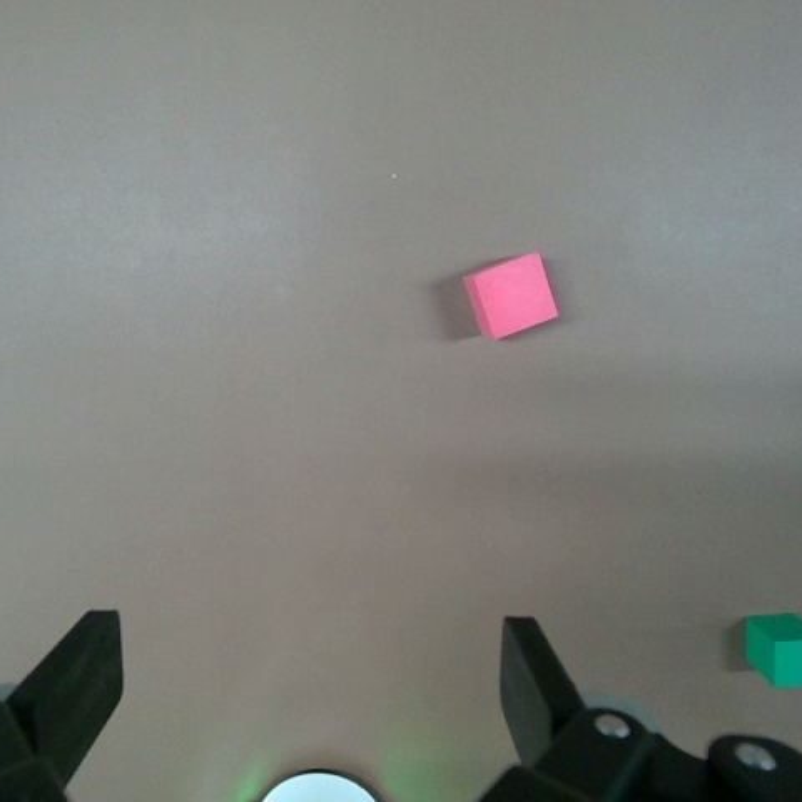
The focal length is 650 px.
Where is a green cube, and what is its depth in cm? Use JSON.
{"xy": [786, 650], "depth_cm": 62.3}
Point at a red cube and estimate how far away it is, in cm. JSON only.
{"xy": [512, 296], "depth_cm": 56.0}
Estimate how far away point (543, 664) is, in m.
0.13
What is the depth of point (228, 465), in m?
0.66
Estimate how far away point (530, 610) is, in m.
0.67
